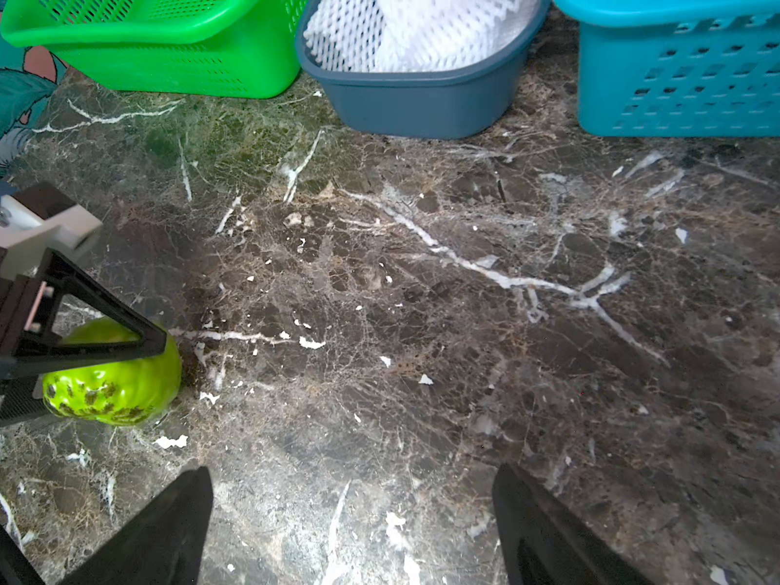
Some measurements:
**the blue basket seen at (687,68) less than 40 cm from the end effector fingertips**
Yes.

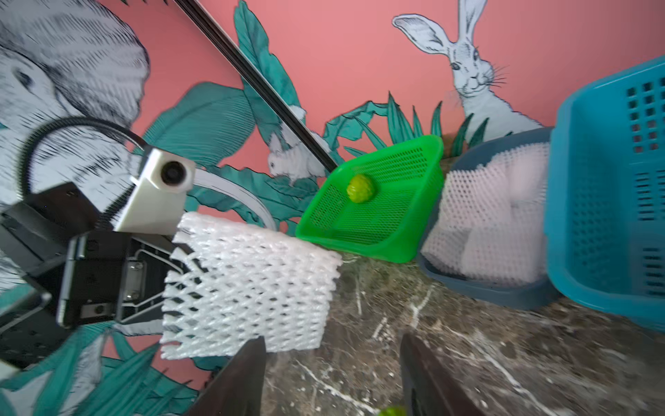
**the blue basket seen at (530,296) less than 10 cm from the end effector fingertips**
No.

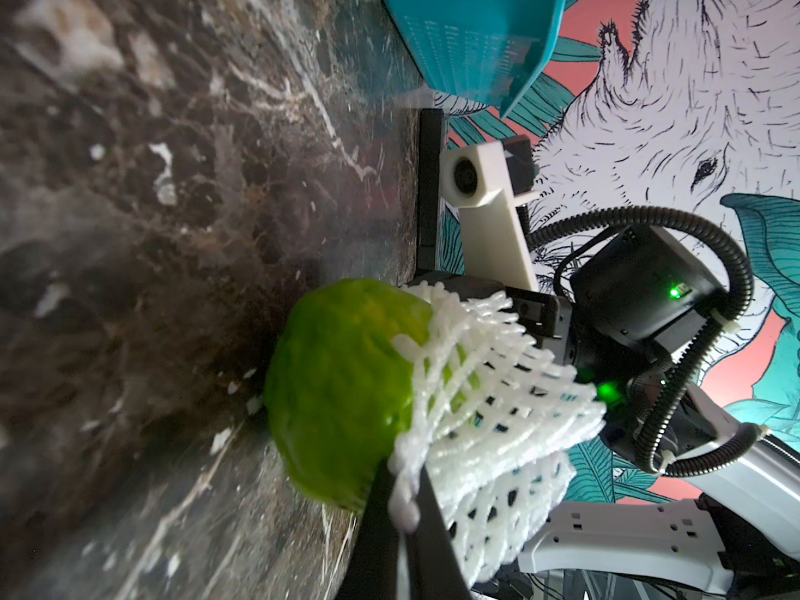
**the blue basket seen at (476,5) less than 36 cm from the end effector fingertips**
Yes.

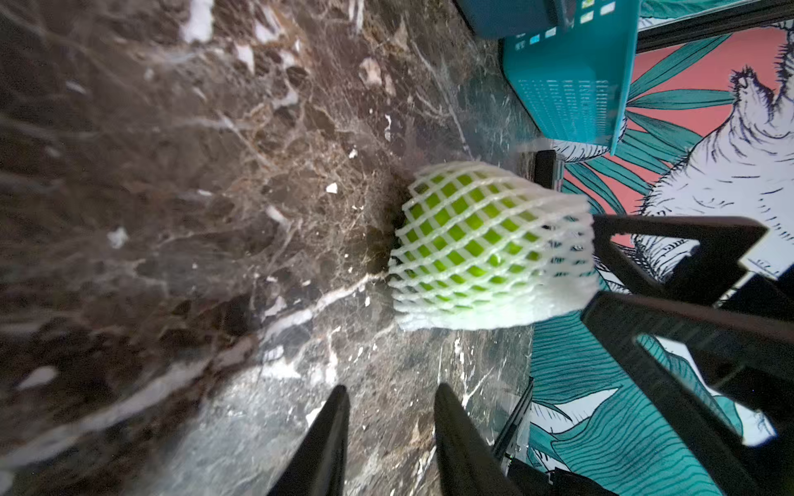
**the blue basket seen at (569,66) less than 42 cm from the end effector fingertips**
Yes.

